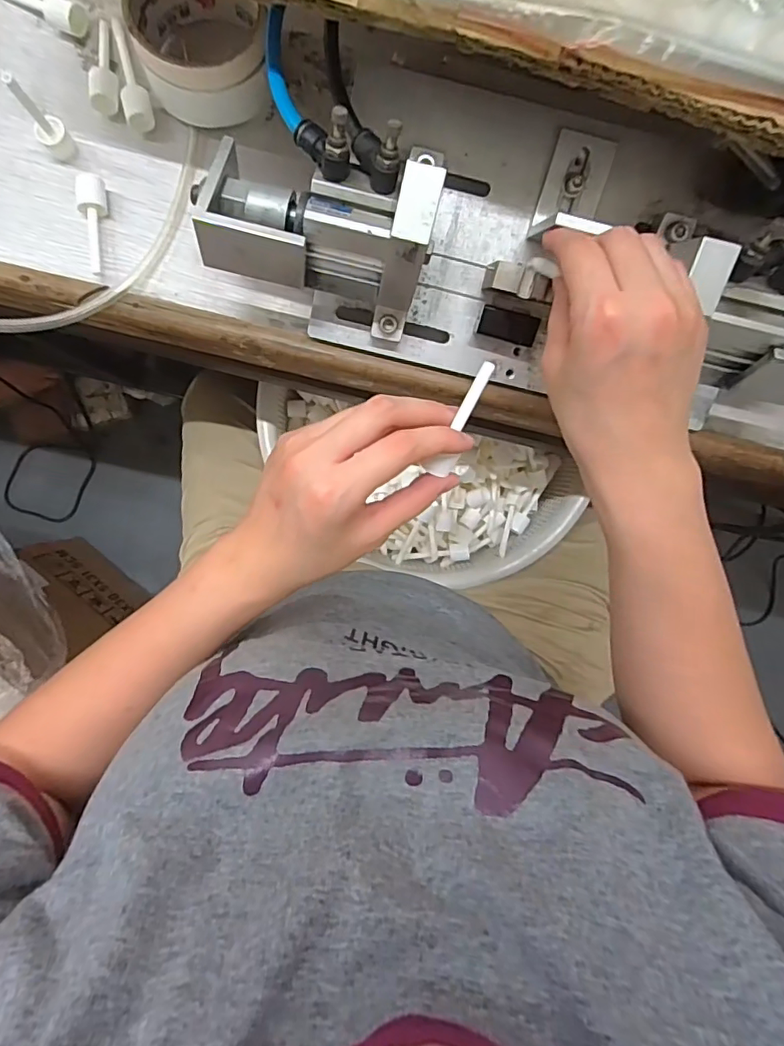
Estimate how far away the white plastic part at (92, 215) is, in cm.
35.8
